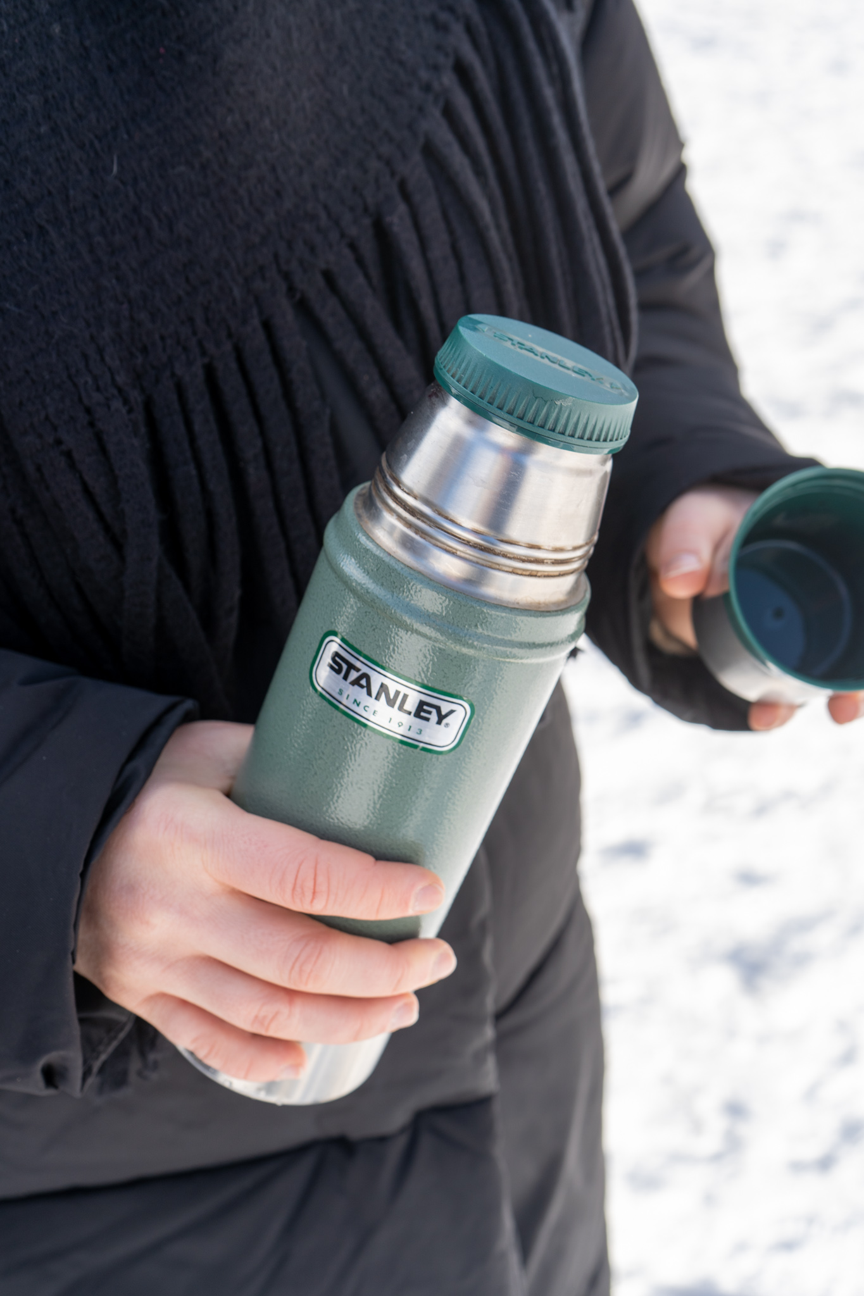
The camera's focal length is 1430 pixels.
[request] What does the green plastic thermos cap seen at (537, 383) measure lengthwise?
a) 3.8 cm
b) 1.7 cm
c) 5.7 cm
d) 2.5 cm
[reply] c
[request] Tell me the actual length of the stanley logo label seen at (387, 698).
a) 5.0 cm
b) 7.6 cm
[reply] a
